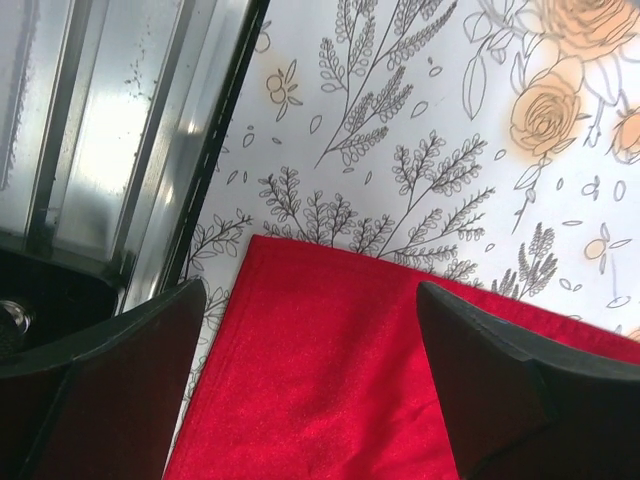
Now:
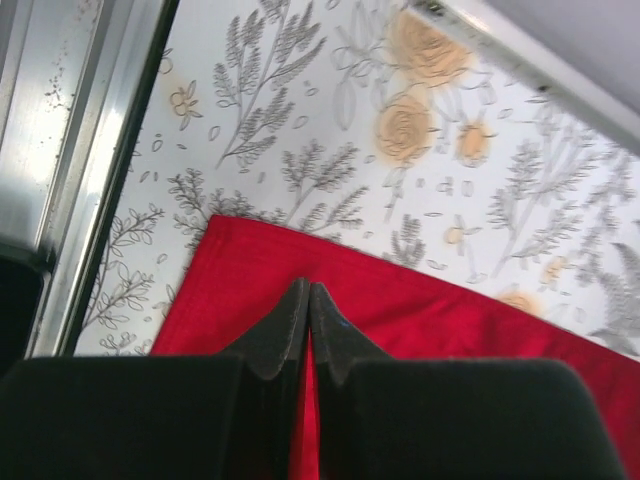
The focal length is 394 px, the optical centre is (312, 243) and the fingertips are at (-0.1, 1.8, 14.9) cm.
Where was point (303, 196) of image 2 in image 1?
[416, 200]
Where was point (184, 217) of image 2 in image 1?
[275, 225]
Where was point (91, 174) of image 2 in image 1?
[172, 175]
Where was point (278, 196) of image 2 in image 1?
[386, 201]
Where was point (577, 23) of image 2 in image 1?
out of view
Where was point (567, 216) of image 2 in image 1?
out of view
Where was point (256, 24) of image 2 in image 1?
out of view
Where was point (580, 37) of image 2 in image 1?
out of view
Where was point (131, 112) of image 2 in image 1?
[219, 102]
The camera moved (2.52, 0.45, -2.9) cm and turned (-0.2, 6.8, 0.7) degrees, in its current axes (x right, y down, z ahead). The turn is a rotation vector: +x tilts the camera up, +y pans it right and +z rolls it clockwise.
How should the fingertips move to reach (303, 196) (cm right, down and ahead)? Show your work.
In image 1: (416, 200)
Lens distortion: small
Without the rotation = (416, 200) rotated by (0.2, -6.8, -0.7) degrees = (367, 199)
Parallax in x = 367 - 303 = 64 px
Pixels from centre = 367 - 312 = 55 px
Depth = (focal length * move right - pixels from centre * move ahead) / parallax = (394 * 2.52 - 55 * (-2.9)) / 64 = (992.88 - (-159.5)) / 64 = 1152.38 / 64 = 18.0 cm
Right of the camera = (x - centre x) * depth / focal length = (303 - 312) * 18.0 / 394 = -0.4 cm
Down from the camera = (y - centre y) * depth / focal length = (196 - 243) * 18.0 / 394 = -2.1 cm
Offset = (right, down, depth) - fingertips = (-0.4, -2.1, 18.0) - (-0.1, 1.8, 14.9) = (-0.3, -3.9, 3.1) cm
Would closing now pinch that exact spot? no
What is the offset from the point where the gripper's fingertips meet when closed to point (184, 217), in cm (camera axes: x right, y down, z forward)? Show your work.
In image 1: (275, 225)
Lens distortion: small
Without the rotation = (275, 225) rotated by (0.2, -6.8, -0.7) degrees = (227, 224)
Parallax in x = 227 - 184 = 43 px
Pixels from centre = 227 - 312 = -85 px
Depth = (focal length * move right - pixels from centre * move ahead) / parallax = (394 * 2.52 - (-85) * (-2.9)) / 43 = (992.88 - 246.5) / 43 = 746.38 / 43 = 17.4 cm
Right of the camera = (x - centre x) * depth / focal length = (184 - 312) * 17.4 / 394 = -5.7 cm
Down from the camera = (y - centre y) * depth / focal length = (217 - 243) * 17.4 / 394 = -1.1 cm
Offset = (right, down, depth) - fingertips = (-5.7, -1.1, 17.4) - (-0.1, 1.8, 14.9) = (-5.6, -2.9, 2.5) cm
Would closing now pinch that exact spot? no
